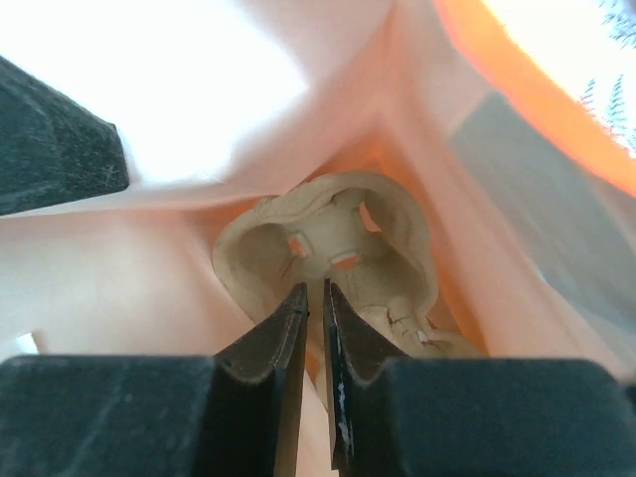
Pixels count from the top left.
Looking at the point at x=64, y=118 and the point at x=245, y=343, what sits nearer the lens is the point at x=64, y=118.
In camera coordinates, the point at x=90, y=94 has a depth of 7cm.
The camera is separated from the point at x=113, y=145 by 7cm.
